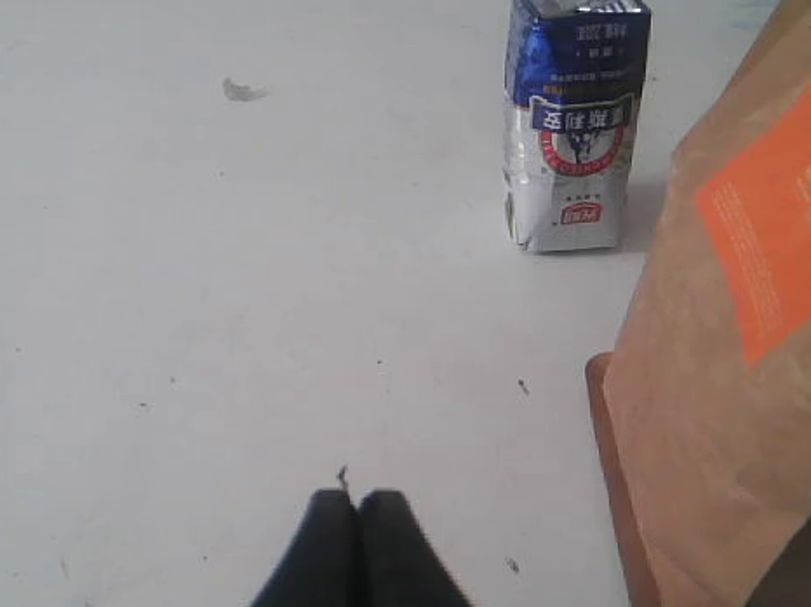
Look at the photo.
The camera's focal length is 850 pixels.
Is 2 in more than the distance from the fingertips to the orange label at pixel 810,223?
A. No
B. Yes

A.

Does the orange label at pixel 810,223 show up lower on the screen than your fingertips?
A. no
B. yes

A.

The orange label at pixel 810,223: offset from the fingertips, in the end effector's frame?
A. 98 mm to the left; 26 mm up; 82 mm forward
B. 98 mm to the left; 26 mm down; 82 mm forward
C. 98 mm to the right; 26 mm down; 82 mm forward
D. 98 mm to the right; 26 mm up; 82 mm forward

D.

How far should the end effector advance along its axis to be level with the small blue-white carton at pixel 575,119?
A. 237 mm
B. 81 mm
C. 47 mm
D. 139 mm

A.

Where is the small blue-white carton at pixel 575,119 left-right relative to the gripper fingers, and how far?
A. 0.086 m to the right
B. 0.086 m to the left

A.

